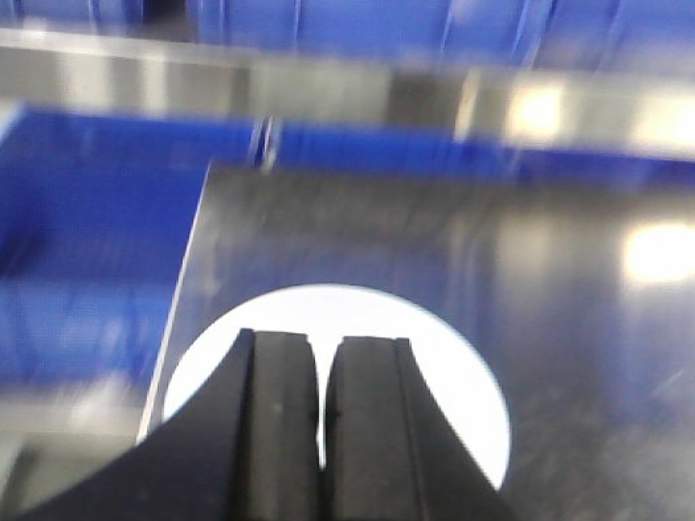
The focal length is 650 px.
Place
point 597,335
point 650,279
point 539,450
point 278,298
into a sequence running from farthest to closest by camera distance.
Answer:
point 650,279
point 597,335
point 278,298
point 539,450

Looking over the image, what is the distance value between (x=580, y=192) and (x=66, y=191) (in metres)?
0.85

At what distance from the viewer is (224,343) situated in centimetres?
39.4

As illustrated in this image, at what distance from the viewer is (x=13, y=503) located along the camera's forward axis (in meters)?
1.15

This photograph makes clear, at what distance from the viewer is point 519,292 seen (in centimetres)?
49.4

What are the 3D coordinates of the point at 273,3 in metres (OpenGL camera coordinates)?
(-0.061, 0.214, -0.536)

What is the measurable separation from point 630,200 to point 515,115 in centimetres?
17.0

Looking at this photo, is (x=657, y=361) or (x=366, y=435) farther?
(x=657, y=361)

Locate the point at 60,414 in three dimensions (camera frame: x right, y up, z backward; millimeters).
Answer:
(-368, -198, -834)

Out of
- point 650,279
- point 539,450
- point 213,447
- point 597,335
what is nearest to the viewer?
point 213,447

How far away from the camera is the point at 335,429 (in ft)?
0.30

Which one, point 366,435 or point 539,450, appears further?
point 539,450

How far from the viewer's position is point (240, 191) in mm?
561

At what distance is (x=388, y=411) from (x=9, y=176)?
114.6 centimetres

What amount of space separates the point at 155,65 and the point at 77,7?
0.322 feet

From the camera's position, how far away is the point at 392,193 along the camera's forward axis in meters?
0.59

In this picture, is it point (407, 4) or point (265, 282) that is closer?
point (265, 282)

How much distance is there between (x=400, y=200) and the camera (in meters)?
0.58

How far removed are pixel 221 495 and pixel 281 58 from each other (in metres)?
0.47

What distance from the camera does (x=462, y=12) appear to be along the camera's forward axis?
553 millimetres

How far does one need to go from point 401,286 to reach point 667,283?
0.21 m

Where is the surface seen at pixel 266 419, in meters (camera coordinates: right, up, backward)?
(-0.011, -0.023, -0.094)

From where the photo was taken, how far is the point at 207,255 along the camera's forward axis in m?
0.48
